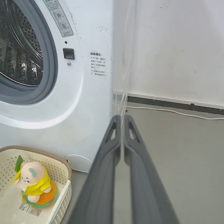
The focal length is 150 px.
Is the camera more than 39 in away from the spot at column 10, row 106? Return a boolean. false
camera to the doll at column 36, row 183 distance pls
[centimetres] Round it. The distance from the camera to the doll at column 36, row 183 is 46 cm.
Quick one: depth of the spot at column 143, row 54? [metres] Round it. From the viewpoint of this photo, the spot at column 143, row 54 is 0.80 m away.
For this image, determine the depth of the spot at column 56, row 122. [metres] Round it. The spot at column 56, row 122 appears at a camera distance of 0.45 m.
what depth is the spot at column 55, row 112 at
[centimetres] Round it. The camera sees the spot at column 55, row 112 at a depth of 44 cm.
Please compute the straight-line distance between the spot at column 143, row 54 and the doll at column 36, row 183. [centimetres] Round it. The actual distance between the spot at column 143, row 54 and the doll at column 36, row 183 is close to 73 cm.
